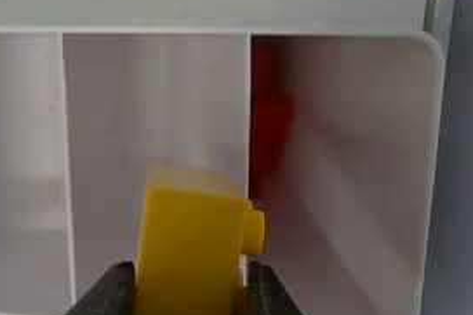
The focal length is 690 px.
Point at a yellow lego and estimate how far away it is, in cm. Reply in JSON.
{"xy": [199, 225], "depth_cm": 13.8}
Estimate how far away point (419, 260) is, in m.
0.199
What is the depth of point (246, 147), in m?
0.197
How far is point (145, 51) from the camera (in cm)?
29.3
